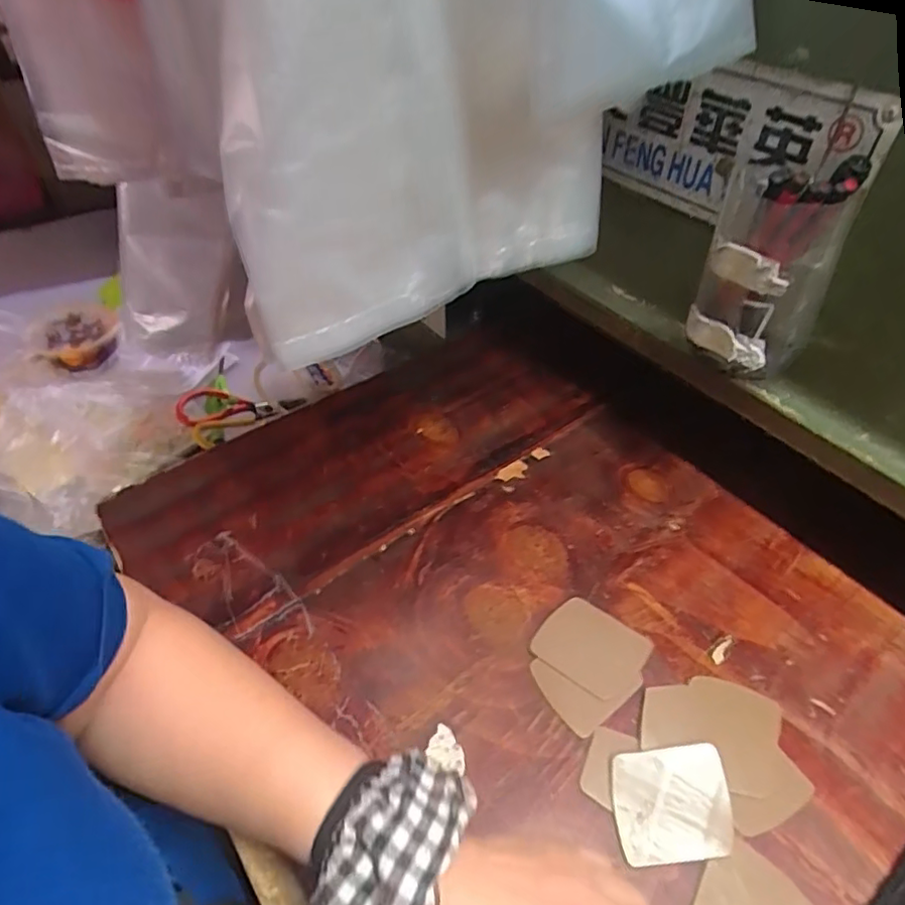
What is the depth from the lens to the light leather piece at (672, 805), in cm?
35.2
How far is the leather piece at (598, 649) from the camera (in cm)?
42.3
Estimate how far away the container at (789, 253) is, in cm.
37.5
